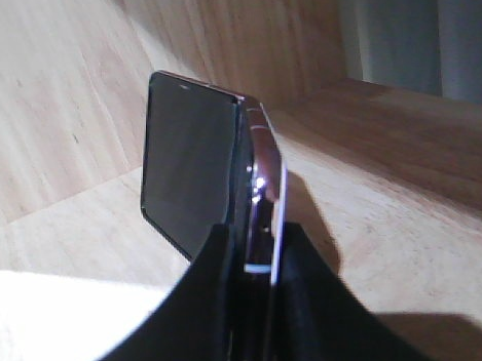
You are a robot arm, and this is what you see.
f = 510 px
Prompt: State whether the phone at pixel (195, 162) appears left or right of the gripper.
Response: Left.

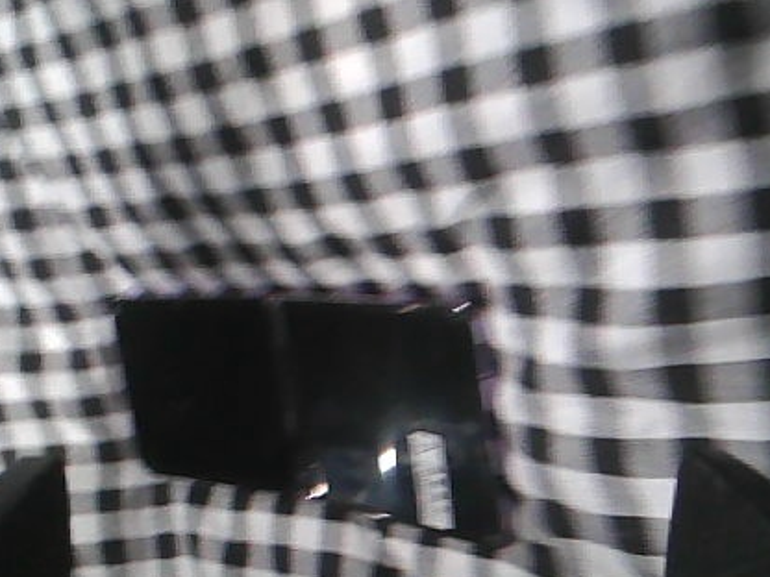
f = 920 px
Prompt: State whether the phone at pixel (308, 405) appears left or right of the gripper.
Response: Left.

